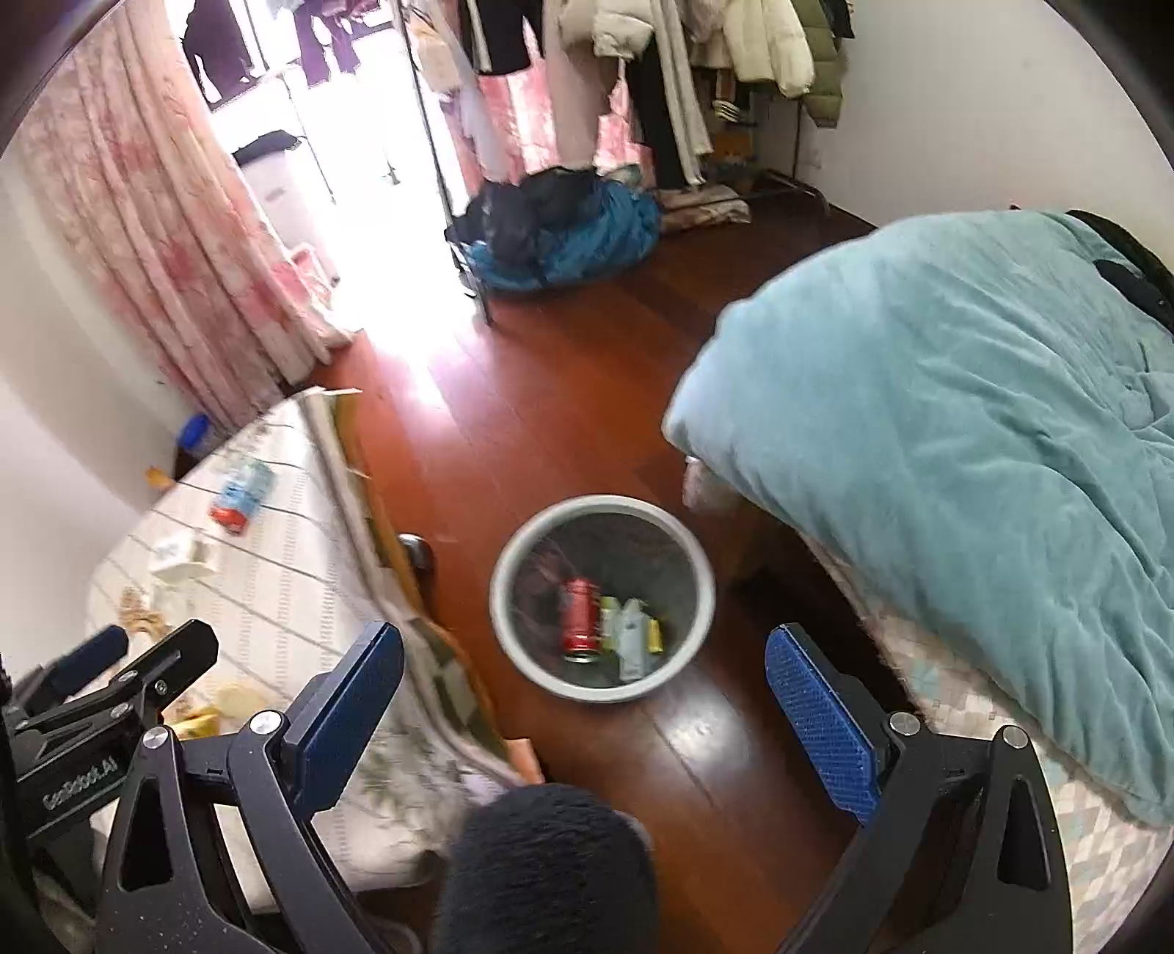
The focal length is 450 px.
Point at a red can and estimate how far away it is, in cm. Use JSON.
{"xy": [580, 597], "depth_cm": 61.9}
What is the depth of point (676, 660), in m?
0.445
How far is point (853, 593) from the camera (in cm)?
29.7
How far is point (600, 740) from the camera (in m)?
0.646
